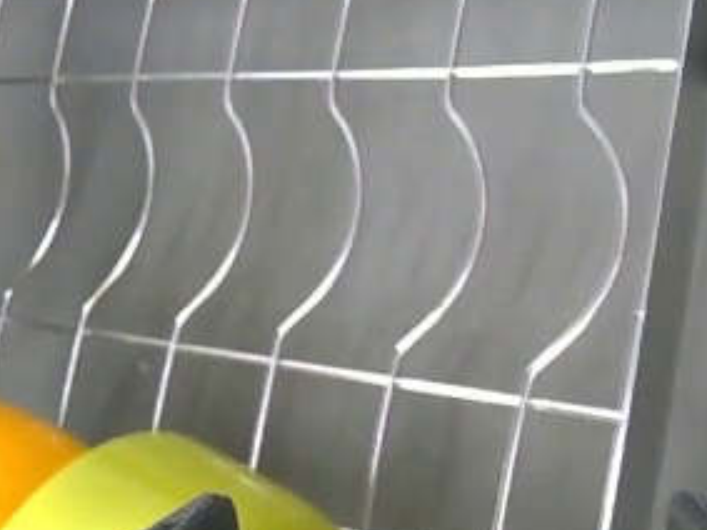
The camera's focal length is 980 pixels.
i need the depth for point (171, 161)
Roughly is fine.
It's 15 inches away.
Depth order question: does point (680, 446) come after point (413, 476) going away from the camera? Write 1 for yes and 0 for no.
0
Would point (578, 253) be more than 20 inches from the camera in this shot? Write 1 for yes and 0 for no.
0
